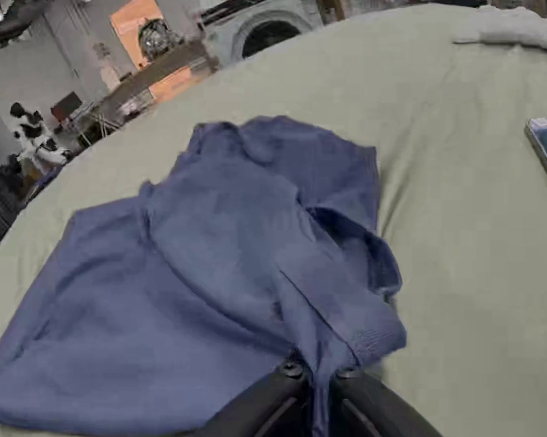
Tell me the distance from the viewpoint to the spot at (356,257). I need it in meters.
About 0.14 m from the camera.

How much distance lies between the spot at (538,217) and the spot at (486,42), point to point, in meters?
0.41 m

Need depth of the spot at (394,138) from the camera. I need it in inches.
Depth: 9 in.

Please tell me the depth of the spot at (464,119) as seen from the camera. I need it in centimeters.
22 cm from the camera.

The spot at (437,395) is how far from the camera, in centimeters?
That's 10 cm.

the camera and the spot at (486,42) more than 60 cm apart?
No.

